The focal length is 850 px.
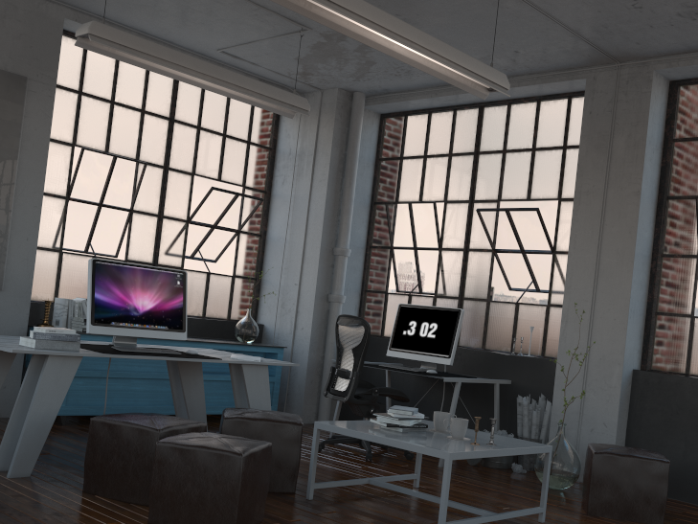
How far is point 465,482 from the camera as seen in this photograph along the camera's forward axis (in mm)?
5870

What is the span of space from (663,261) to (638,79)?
1407mm

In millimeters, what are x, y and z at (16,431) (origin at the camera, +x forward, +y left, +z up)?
(4773, 1863, -952)

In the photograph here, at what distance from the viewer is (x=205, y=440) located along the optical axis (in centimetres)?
401

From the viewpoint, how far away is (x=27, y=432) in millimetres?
4633

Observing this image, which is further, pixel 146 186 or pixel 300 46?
pixel 146 186

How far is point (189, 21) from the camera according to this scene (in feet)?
22.6

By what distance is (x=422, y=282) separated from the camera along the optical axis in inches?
326

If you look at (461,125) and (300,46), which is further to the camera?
(461,125)

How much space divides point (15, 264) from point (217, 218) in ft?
7.08

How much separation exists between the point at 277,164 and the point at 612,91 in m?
3.55

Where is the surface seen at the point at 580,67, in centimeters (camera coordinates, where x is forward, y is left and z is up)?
(686, -186, 156)

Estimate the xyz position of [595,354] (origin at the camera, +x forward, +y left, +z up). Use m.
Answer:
(6.45, -1.89, -0.71)

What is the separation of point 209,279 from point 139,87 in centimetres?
189

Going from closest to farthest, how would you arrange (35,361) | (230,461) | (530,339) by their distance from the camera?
(230,461), (35,361), (530,339)

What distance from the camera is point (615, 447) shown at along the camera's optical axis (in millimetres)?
5348

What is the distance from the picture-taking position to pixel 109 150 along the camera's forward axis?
7.53 meters

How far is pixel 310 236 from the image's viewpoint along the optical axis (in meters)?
8.32

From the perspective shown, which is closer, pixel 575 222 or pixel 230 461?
pixel 230 461

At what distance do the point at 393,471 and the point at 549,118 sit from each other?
340 cm

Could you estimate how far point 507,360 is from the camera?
7177 millimetres

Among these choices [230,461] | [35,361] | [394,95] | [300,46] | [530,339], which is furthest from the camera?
[394,95]

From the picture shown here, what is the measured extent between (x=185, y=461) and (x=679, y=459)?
3.86m
